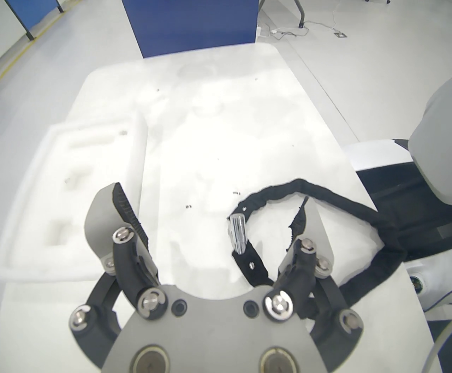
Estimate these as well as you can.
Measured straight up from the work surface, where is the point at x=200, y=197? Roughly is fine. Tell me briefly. It's 0 cm up.
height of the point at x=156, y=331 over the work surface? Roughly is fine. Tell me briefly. It's 18 cm up.
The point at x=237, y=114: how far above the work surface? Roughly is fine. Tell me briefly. It's 0 cm up.
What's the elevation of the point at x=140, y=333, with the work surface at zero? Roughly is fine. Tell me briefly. Its height is 18 cm.
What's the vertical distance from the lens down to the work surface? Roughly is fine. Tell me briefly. The camera is at 25 cm.
